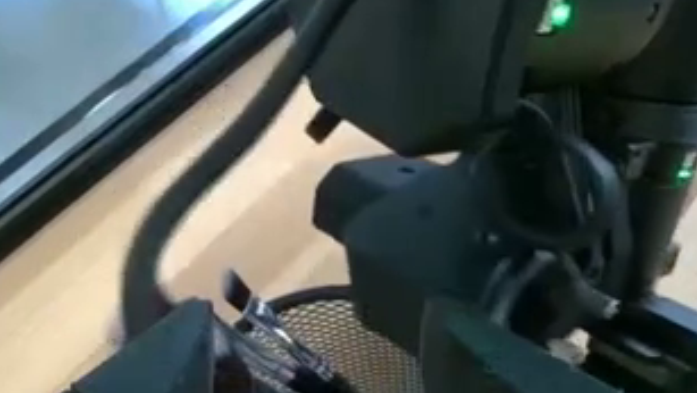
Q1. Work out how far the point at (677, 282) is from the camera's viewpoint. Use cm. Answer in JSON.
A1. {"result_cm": 35.2}

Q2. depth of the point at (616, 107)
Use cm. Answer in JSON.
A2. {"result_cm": 20.7}

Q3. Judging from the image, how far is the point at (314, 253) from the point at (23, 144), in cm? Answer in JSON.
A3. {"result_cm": 196.0}

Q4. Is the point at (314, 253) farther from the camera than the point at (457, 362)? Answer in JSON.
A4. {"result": true}

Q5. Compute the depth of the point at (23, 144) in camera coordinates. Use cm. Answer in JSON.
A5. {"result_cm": 209.0}

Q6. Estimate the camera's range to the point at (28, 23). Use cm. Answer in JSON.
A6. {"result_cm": 262.6}

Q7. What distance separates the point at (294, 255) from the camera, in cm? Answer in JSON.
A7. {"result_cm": 38.8}

